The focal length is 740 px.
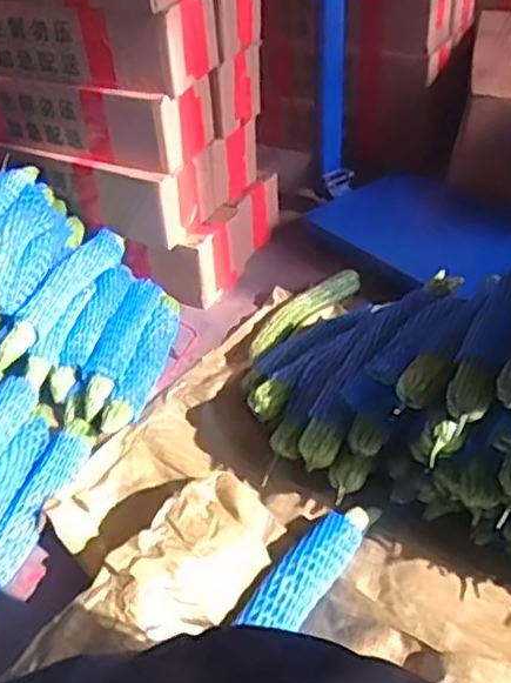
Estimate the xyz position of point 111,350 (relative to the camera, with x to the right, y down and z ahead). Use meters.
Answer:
(-0.219, 0.014, 1.118)

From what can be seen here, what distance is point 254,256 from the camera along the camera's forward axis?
143.2 cm

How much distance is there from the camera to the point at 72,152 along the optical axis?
1.232m

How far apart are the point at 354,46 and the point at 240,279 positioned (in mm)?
523

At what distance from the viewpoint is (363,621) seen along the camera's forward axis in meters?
0.813

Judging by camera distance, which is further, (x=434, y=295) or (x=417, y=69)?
(x=417, y=69)

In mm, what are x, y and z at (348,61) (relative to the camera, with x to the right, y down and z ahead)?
(184, -556, 1470)

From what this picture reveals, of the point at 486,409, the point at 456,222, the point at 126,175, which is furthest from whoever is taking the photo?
the point at 456,222

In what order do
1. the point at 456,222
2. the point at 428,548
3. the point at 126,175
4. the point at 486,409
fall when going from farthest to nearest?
1. the point at 456,222
2. the point at 126,175
3. the point at 428,548
4. the point at 486,409

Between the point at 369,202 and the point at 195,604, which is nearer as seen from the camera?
the point at 195,604

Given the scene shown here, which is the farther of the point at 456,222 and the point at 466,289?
the point at 456,222

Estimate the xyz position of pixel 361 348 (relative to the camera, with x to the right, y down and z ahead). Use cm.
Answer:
(13.9, 0.9, 99.4)

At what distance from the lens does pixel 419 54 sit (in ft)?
4.957

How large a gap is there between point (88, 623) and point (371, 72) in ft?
3.876

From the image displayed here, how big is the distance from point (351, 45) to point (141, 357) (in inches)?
30.35

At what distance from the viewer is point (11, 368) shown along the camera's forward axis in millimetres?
1062

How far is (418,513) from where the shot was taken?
934 millimetres

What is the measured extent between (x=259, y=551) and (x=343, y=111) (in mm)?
1013

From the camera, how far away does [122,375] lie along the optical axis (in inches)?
43.22

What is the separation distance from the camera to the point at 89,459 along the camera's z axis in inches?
40.12

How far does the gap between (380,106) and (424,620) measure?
3.539 feet

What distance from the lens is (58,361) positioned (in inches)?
43.14

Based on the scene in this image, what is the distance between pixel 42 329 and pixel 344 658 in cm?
72.0
